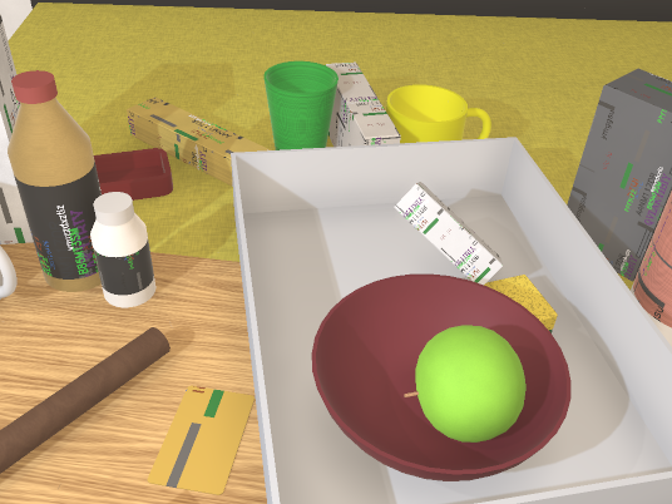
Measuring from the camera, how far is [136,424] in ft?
1.71

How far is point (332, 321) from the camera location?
528 millimetres

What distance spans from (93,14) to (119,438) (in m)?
0.83

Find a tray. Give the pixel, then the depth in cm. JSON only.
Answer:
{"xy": [134, 171], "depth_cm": 77.3}

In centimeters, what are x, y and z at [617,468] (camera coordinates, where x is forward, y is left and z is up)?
(50.3, -20.6, -15.8)

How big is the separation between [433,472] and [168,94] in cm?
66.7

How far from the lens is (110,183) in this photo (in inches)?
28.33

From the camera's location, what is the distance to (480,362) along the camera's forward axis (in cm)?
46.0

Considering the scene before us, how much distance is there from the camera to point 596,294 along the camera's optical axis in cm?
58.8

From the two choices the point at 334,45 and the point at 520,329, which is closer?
the point at 520,329

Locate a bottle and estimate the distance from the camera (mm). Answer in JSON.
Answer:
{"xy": [55, 183], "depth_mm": 552}

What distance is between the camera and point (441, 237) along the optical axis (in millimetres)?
608

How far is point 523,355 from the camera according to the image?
53.5 cm

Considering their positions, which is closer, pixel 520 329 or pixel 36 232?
pixel 520 329

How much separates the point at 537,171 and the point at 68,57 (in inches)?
27.31

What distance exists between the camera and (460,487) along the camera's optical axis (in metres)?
0.49

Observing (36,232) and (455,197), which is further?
(455,197)

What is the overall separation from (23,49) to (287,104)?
1.645 ft

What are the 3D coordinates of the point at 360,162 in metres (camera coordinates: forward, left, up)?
(0.706, -0.025, 0.092)

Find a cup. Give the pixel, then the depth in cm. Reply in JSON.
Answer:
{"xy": [300, 110], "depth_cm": 74.1}
